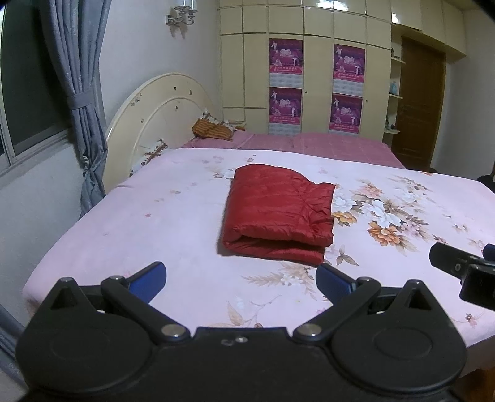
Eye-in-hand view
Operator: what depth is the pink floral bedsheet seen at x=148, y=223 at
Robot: approx. 54.3 centimetres
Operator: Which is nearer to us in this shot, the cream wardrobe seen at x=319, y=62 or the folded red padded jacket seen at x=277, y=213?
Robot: the folded red padded jacket
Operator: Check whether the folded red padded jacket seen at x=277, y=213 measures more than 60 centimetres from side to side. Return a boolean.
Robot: false
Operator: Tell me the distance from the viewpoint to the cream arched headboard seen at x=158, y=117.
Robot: approx. 139.0 centimetres
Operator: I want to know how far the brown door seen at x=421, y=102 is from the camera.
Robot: approx. 229.3 centimetres
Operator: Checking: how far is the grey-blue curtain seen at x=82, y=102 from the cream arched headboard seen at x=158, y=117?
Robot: approx. 67.7 centimetres
